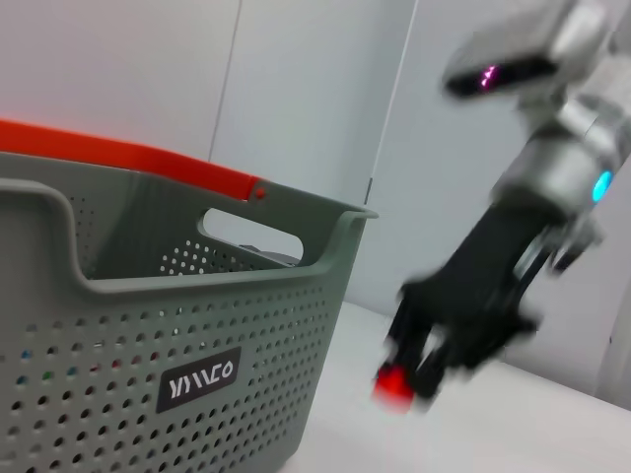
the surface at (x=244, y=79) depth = 646 millimeters.
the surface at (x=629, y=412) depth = 767 millimeters.
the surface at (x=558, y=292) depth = 845 millimeters.
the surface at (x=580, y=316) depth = 834 millimeters.
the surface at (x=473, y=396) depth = 688 millimeters.
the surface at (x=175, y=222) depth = 545 millimeters.
